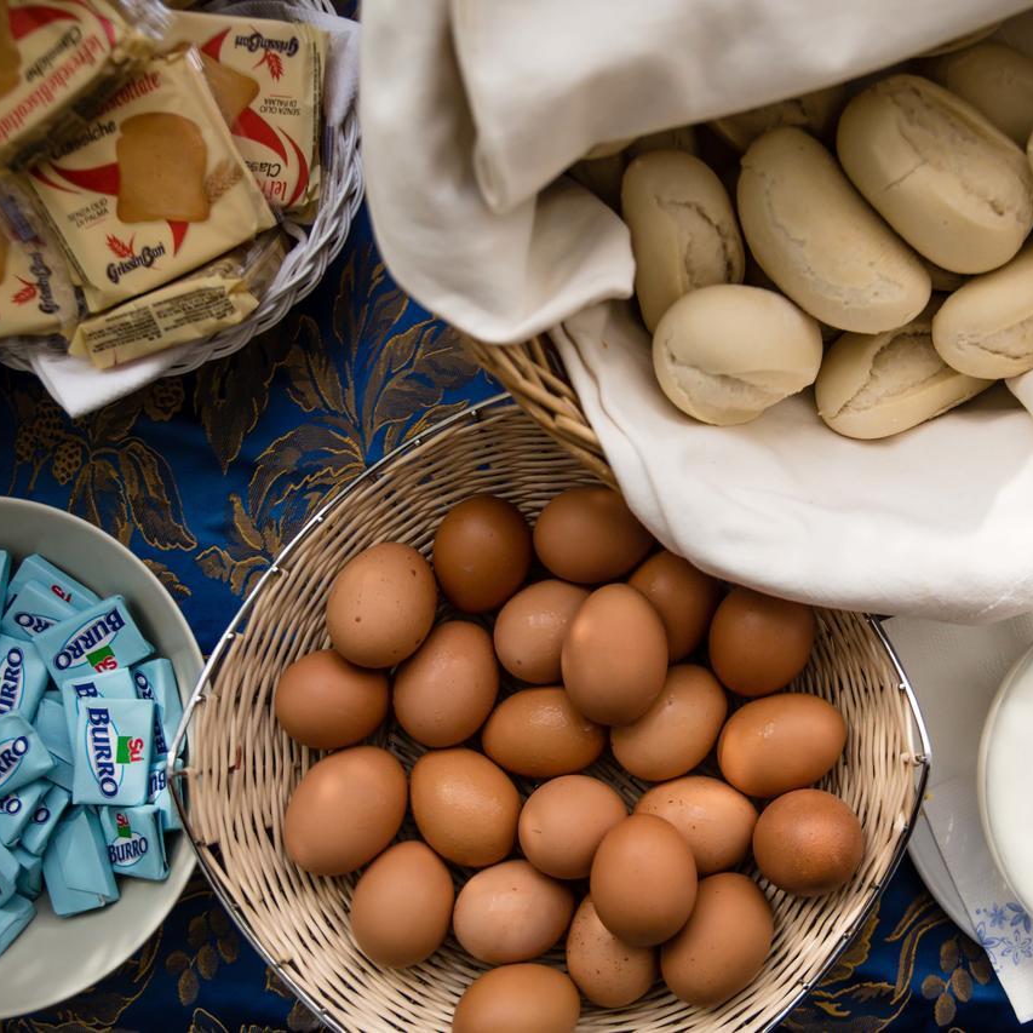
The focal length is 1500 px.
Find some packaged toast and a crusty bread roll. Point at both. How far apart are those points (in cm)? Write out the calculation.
Packaged toast: pixel (149, 187), depth ≈ 62.4 cm
Crusty bread roll: pixel (825, 237), depth ≈ 56.0 cm
Gap across the image ≈ 27.5 cm
Depth gap = 62.4 − 56.0 = 6.4 cm
Total distance = √(gap across the image² + depth gap²) = √(27.5² + 6.4²) = 28.2 cm
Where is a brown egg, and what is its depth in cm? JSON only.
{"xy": [614, 656], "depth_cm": 57.4}
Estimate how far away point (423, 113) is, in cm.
50.0
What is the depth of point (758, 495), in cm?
55.7
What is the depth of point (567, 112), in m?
0.50
